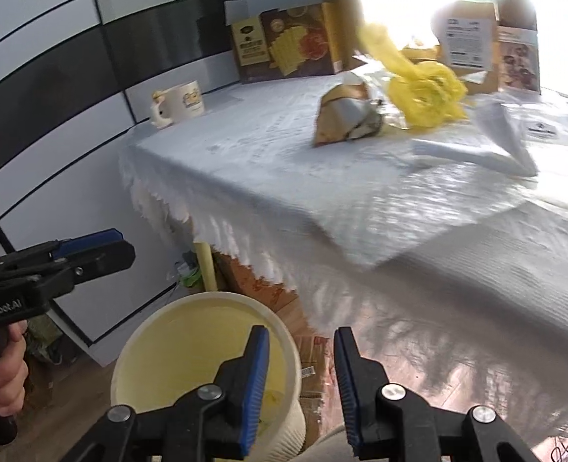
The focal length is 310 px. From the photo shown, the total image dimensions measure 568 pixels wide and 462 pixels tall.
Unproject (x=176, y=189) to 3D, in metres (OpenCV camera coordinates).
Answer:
(-0.165, -0.065, 0.447)

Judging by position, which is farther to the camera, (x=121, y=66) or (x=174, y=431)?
(x=121, y=66)

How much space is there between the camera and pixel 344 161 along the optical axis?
10.75 inches

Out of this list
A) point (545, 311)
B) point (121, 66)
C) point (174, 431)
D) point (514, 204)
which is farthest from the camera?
point (121, 66)

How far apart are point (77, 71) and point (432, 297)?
0.992m

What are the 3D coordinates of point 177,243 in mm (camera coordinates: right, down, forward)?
(-368, 40, 1010)

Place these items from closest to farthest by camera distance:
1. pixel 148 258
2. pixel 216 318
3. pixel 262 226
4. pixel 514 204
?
pixel 514 204, pixel 262 226, pixel 216 318, pixel 148 258

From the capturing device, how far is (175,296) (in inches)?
44.34

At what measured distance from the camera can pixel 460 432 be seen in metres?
0.058

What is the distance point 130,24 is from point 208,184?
801 mm

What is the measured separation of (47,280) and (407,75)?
0.368m

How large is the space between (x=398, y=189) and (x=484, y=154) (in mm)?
86

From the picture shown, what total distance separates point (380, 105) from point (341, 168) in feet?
0.335

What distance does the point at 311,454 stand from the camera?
0.239m

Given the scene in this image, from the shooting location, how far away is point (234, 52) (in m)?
0.840

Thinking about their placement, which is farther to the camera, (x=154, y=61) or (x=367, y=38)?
(x=154, y=61)

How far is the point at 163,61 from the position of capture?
818 mm

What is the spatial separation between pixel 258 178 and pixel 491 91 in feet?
1.463

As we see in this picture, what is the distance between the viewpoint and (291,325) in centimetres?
101.2

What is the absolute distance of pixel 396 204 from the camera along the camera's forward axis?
0.634 ft

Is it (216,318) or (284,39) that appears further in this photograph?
(284,39)

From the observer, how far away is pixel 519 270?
0.402 feet

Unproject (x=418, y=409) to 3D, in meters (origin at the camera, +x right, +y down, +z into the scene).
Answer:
(0.035, 0.046, 0.064)
